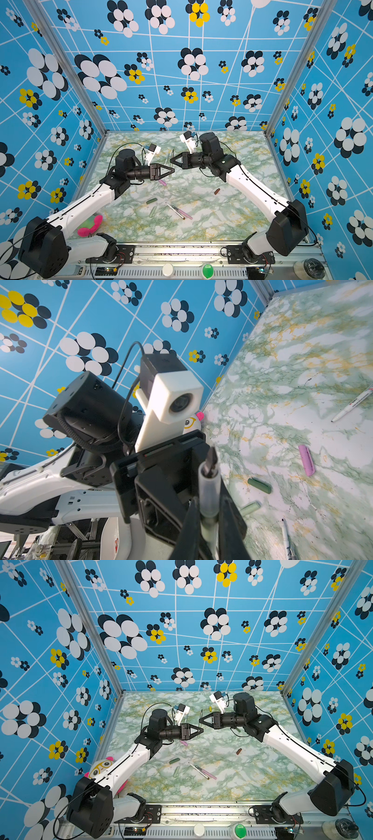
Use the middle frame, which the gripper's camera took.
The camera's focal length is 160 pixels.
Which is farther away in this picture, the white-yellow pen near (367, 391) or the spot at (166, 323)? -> Probably the spot at (166, 323).
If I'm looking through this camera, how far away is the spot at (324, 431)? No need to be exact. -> I'd say 28 centimetres.
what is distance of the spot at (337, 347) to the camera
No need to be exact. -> Roughly 31 centimetres from the viewpoint.
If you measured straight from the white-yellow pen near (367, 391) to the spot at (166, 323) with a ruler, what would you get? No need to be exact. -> Approximately 57 centimetres.
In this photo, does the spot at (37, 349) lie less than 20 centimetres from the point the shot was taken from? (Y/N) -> N.
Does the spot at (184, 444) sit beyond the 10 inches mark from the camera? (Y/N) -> N.
